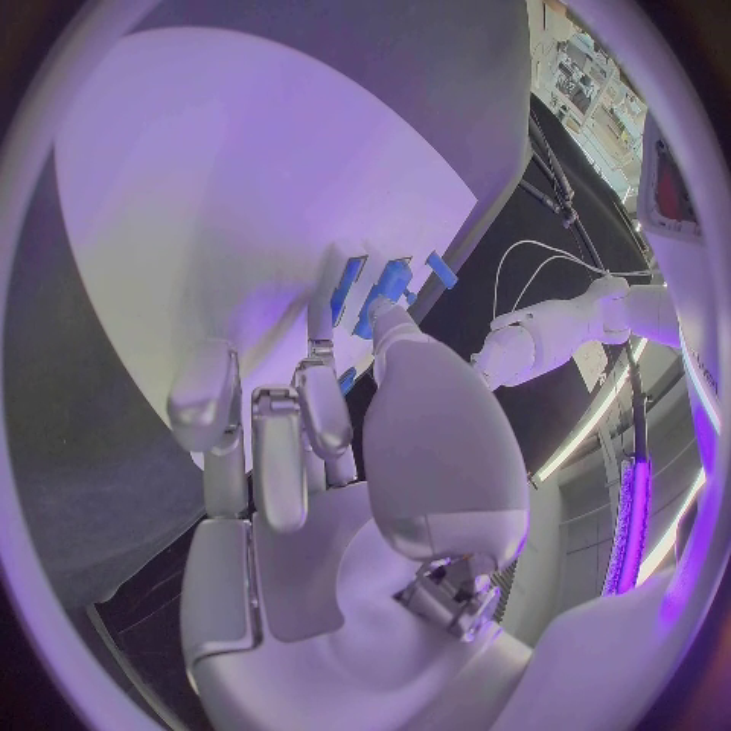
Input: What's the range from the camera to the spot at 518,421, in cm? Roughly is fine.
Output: Looks like 88 cm.
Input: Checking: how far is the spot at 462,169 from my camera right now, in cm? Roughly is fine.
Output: 14 cm or so.
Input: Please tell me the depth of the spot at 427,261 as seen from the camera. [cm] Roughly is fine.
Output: The camera is 23 cm from the spot at 427,261.
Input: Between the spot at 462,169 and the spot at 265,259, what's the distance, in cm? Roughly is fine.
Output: They're about 19 cm apart.
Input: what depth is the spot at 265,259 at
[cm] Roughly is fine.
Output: It's about 8 cm away.
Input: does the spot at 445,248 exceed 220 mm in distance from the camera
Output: Yes
